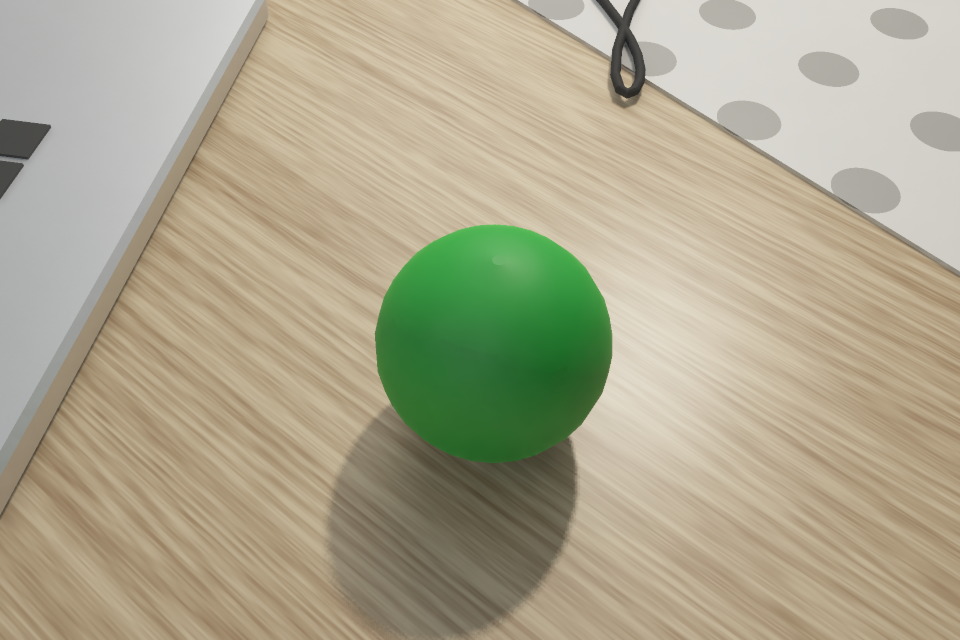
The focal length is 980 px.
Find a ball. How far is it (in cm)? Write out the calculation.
Position in the image: (493, 343)
Opposite edges: (435, 241), (551, 445)
Apparent span = √((551 − 435)² + (445 − 241)²) = 235 px
Actual span ≈ 5.3 cm
Depth = focal length × actual span ÷ apparent span = 980 × 5.3 ÷ 235 = 22.1 cm
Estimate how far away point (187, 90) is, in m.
0.33
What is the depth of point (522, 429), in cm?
21.6
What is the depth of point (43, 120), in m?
0.31
